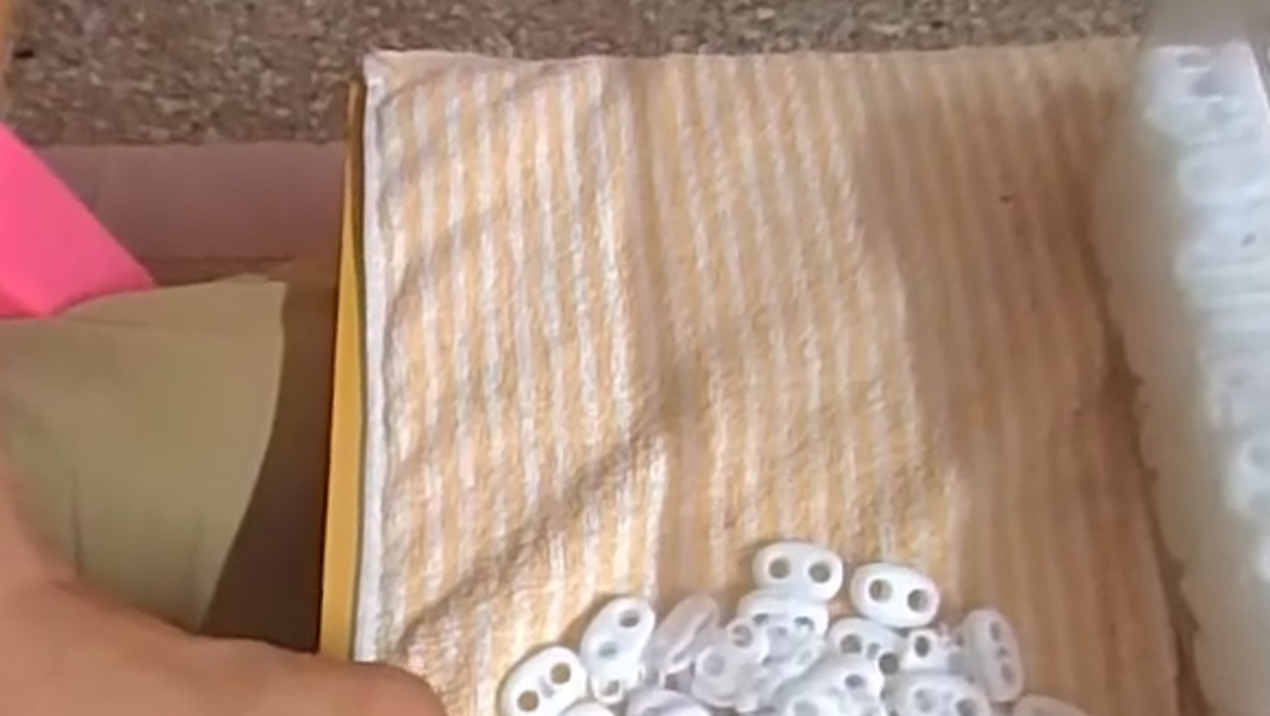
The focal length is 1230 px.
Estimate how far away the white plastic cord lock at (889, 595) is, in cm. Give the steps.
Endpoints: (849, 596), (940, 596)
True span ≈ 2.3 cm
Apparent span = 940 - 849 = 91 px
Distance = focal length * true span / apparent span = 1230 * 2.3 / 91 = 31.1 cm
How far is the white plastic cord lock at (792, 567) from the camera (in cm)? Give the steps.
Endpoints: (753, 559), (843, 580)
True span ≈ 2.4 cm
Apparent span = sqrt((843 - 753)^2 + (580 - 559)^2) = 92 px
Distance = focal length * true span / apparent span = 1230 * 2.4 / 92 = 32.1 cm
